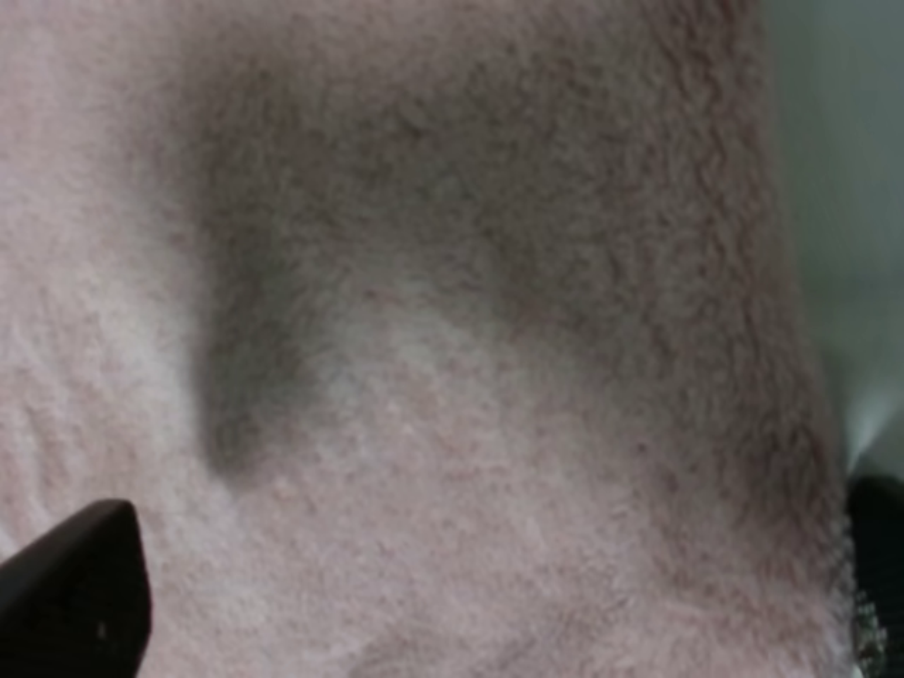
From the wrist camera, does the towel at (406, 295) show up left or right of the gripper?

Left, that's it.

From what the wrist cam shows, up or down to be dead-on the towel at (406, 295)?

Up, in its own frame.

